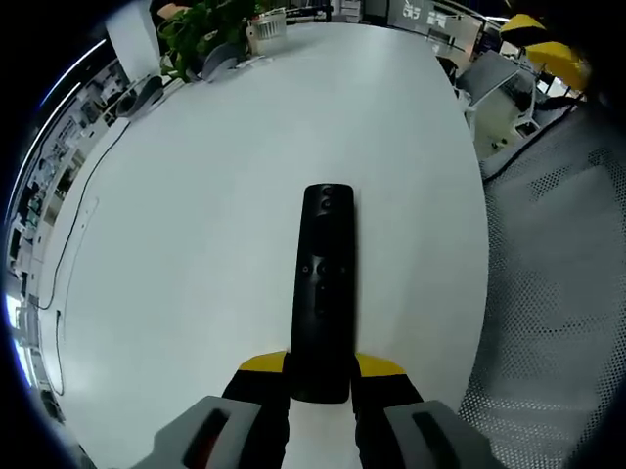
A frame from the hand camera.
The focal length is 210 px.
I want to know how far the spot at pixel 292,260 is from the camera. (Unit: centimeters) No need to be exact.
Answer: around 14 cm
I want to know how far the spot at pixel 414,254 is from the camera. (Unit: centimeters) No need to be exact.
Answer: around 14 cm
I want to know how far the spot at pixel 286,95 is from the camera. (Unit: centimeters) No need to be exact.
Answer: around 23 cm
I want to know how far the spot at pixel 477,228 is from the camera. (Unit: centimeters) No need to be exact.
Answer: around 15 cm
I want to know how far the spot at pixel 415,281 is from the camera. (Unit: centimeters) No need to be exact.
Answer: around 14 cm
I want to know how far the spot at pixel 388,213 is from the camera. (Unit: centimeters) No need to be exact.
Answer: around 15 cm
